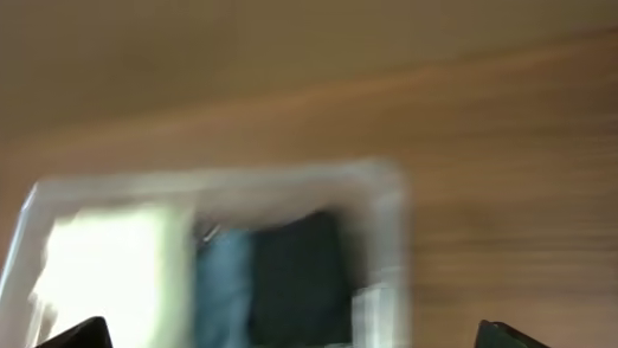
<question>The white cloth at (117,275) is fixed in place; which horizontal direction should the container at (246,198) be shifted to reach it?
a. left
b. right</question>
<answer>a.</answer>
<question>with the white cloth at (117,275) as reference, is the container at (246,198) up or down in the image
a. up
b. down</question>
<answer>a.</answer>
